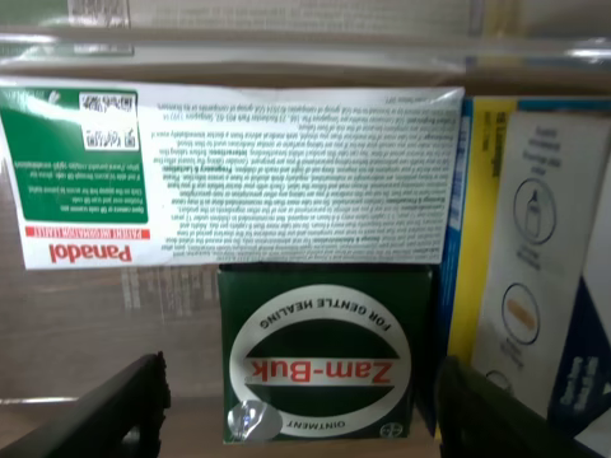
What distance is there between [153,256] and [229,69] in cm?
6.4

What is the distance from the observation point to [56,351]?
0.152 meters

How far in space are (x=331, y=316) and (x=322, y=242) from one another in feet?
0.077

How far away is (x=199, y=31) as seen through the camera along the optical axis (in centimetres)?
12.8

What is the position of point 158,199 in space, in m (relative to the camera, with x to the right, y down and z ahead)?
(-0.039, -0.008, 0.110)

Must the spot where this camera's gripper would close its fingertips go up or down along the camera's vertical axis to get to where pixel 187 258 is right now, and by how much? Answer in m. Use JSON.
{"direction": "up", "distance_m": 0.026}

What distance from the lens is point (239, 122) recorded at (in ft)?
0.345

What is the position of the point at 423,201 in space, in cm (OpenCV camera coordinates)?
(3.3, -0.8, 11.5)

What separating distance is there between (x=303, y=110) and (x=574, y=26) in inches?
4.10

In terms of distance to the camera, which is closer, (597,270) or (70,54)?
(597,270)

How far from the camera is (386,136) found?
0.108 metres

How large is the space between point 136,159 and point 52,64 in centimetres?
5.3

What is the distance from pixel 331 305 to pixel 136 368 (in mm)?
59

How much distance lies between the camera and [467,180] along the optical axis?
110 mm

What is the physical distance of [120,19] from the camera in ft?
0.412

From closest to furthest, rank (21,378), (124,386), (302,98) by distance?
(124,386)
(302,98)
(21,378)

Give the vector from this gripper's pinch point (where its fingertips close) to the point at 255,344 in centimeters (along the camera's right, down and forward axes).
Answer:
(-1.4, 0.1, 3.1)

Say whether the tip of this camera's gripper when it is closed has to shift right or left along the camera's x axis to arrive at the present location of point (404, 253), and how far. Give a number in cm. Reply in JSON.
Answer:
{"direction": "right", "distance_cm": 3.0}

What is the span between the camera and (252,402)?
0.433 ft

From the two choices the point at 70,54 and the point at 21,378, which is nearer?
the point at 70,54

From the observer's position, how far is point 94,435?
65mm

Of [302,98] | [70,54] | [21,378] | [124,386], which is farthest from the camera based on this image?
[21,378]

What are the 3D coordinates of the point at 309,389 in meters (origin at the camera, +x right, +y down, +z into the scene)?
(0.001, 0.051, 0.130)

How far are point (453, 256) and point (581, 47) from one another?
0.090 metres

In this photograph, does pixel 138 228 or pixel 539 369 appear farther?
pixel 138 228

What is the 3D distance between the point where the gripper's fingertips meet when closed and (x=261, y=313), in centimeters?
3.2

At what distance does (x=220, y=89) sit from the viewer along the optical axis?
103mm
